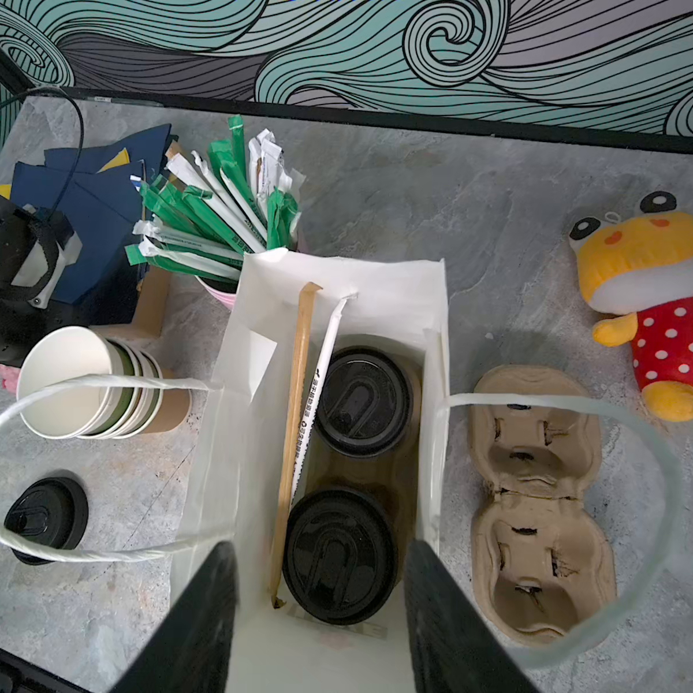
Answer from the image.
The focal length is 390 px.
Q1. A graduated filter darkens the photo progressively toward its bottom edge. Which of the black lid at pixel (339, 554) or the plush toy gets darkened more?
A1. the black lid

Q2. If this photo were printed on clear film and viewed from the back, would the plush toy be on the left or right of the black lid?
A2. left

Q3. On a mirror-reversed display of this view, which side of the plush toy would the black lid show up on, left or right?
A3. right

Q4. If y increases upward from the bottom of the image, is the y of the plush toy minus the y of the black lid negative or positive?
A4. positive

